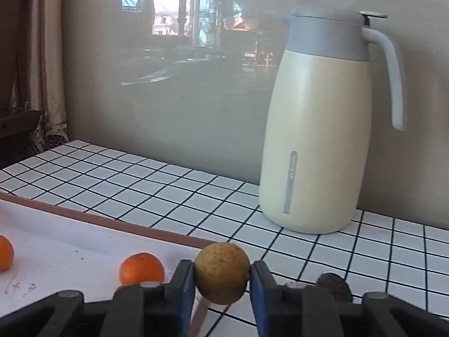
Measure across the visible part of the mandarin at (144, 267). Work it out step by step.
Physical size: about 4.2 cm
Opposite edges: (118, 270), (163, 266)
Size in the image = sqrt((163 - 118)^2 + (270 - 266)^2) = 45 px
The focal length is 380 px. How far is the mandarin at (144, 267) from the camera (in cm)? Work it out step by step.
Distance from the camera = focal length * physical size / size in the image = 380 * 4.2 / 45 = 35.5 cm
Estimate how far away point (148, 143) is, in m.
0.71
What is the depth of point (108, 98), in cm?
71.8
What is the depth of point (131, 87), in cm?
68.5
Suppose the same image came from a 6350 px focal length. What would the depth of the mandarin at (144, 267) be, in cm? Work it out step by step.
Distance from the camera = focal length * physical size / size in the image = 6350 * 4.2 / 45 = 592.7 cm
